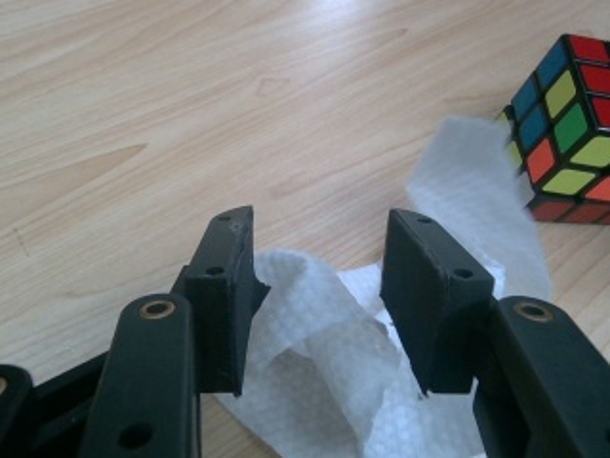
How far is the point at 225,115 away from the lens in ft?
0.66

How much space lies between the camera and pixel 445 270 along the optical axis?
77 mm

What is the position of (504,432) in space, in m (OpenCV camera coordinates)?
(0.031, 0.032, 0.066)

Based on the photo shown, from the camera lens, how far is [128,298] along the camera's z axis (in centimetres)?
15.0

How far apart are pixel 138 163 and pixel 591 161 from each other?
0.18 m

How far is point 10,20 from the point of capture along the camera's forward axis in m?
0.21

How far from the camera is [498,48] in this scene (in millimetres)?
262

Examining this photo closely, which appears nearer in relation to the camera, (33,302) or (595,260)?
(33,302)

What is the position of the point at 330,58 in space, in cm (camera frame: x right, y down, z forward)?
(1.4, -9.7, 23.5)

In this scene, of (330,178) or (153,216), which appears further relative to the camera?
(330,178)

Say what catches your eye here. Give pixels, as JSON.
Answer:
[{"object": "crumpled wet wipe", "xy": [326, 371]}]

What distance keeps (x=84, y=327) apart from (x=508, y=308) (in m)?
0.14

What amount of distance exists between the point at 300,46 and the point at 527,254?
0.528 feet

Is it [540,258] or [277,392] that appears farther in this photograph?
[540,258]

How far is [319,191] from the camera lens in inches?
7.39

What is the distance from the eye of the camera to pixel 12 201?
162mm

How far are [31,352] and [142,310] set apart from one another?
9.9 centimetres

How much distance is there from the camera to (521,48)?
0.871 feet
